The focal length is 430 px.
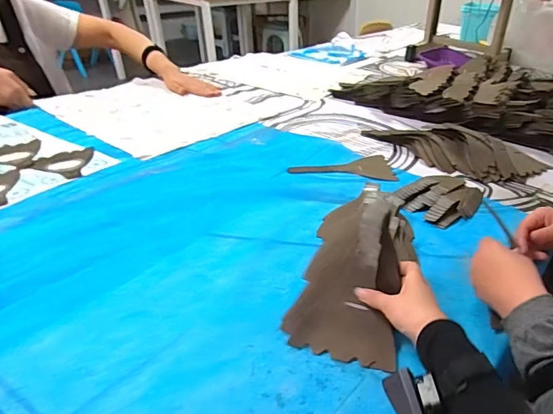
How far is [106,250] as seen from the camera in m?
0.673

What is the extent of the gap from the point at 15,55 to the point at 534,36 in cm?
161.1

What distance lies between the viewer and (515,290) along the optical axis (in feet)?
1.454

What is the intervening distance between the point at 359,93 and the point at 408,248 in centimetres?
68.2

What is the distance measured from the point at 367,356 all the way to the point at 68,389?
1.021 feet

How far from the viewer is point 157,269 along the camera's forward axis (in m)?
0.629

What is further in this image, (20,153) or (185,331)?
(20,153)

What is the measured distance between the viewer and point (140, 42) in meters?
1.398

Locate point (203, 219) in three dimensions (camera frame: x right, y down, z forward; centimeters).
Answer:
(-11.1, 2.5, 74.0)

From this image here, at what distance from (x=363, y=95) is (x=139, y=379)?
93.9cm

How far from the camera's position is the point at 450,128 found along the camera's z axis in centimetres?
90.0

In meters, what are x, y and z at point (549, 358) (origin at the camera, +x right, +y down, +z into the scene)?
(0.267, 0.148, 0.368)

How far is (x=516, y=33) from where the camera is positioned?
1.577 m

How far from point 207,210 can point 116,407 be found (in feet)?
1.228

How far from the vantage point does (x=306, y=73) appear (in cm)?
146.6

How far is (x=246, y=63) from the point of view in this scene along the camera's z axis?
154.9 cm

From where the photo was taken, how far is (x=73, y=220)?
2.425ft

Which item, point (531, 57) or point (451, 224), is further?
point (531, 57)

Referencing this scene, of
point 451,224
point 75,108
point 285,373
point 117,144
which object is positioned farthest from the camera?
point 75,108

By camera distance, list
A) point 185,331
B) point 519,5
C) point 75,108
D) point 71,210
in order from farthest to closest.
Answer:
point 519,5
point 75,108
point 71,210
point 185,331

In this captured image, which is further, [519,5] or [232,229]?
[519,5]

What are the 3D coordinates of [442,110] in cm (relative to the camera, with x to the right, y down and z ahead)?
(42.0, -24.0, 106.6)

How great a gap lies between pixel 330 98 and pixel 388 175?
1.542 feet
